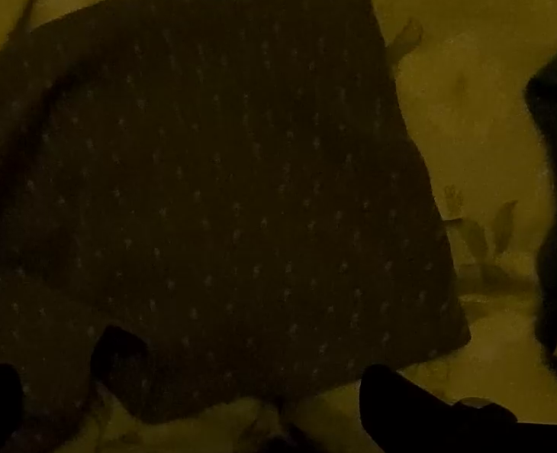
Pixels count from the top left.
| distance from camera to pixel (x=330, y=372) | 26 cm |
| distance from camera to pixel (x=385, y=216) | 27 cm |
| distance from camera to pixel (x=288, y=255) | 26 cm |
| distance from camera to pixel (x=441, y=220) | 27 cm |
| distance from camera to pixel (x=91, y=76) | 26 cm |
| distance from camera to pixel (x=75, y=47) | 25 cm |
